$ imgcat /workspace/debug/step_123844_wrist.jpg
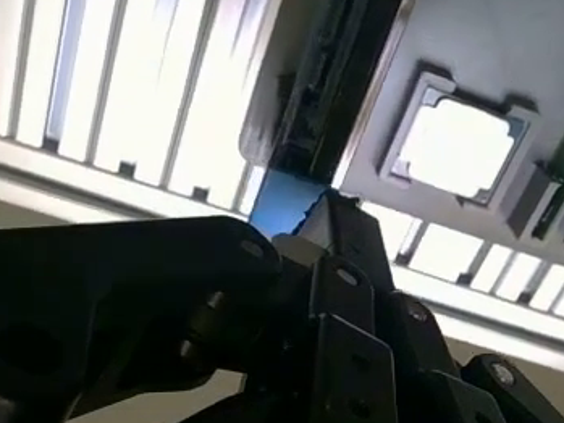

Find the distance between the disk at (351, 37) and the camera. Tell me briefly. I'd estimate 0.155 meters.
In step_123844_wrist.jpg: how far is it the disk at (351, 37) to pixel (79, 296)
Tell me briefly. They're about 0.098 meters apart.
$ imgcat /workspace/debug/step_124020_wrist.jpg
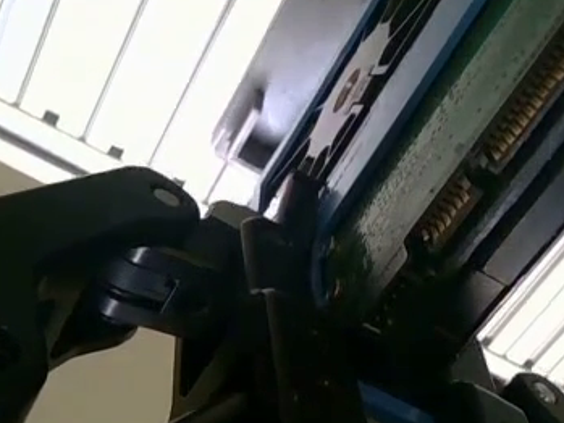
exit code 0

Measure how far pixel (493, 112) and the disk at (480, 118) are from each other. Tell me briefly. Just about 0.003 meters.
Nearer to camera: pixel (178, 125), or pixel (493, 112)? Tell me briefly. Pixel (493, 112).
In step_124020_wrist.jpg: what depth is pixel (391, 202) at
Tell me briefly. Somewhere near 0.117 meters.
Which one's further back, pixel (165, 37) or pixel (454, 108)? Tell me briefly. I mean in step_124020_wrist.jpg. The farther one is pixel (165, 37).
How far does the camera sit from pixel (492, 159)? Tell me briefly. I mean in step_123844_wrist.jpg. I'd estimate 0.309 meters.
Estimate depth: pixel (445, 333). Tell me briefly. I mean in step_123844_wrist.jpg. Depth: 0.374 meters.
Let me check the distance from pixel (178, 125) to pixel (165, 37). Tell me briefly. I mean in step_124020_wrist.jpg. approx 0.049 meters
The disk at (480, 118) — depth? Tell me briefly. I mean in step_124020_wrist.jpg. Depth: 0.102 meters.
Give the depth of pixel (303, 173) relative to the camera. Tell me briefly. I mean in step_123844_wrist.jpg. That's 0.171 meters.
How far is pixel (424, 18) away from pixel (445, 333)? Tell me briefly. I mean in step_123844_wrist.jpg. They're about 0.182 meters apart.
